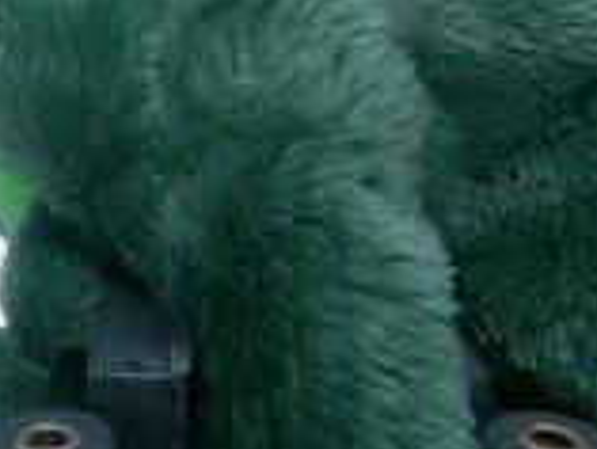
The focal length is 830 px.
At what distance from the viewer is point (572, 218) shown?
3.48 inches

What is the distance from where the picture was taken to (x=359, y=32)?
81 mm

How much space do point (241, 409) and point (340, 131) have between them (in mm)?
27

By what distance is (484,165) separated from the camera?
0.298ft

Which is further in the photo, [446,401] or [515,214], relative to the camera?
[515,214]

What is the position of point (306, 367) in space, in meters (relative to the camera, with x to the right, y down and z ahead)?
(0.000, 0.012, 0.071)

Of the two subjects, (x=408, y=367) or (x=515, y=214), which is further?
(x=515, y=214)

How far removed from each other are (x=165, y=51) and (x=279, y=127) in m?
0.014

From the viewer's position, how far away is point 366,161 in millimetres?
77

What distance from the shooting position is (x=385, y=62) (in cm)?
8.1

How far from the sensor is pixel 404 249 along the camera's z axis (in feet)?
0.245

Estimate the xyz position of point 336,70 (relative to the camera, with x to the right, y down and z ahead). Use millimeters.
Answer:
(3, -14, 79)

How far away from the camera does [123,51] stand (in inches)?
3.17

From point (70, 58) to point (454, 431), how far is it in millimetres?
50

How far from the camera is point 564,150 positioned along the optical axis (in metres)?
0.088

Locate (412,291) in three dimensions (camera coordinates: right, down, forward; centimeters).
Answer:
(1.0, 0.6, 7.3)

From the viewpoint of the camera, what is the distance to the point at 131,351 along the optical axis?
7.8 centimetres

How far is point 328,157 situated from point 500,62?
22 mm
